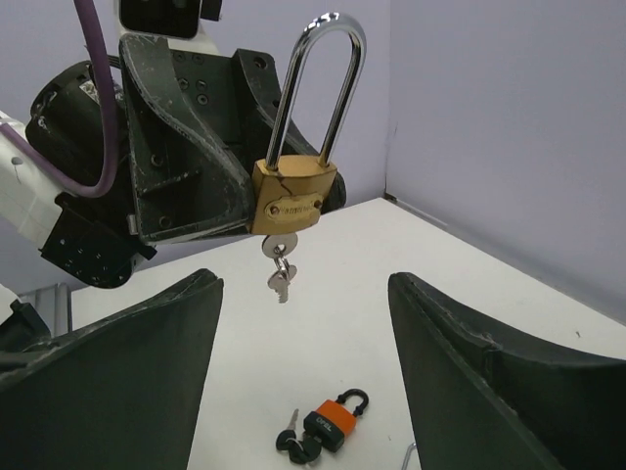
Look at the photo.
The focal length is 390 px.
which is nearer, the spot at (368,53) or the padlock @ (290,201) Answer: padlock @ (290,201)
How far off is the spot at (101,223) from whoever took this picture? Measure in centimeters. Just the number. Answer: 26.4
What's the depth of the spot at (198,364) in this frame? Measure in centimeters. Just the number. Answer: 11.9
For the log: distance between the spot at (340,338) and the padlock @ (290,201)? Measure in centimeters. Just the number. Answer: 44.7
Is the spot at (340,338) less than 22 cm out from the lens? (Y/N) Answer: N
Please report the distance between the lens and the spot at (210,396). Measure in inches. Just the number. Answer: 18.6
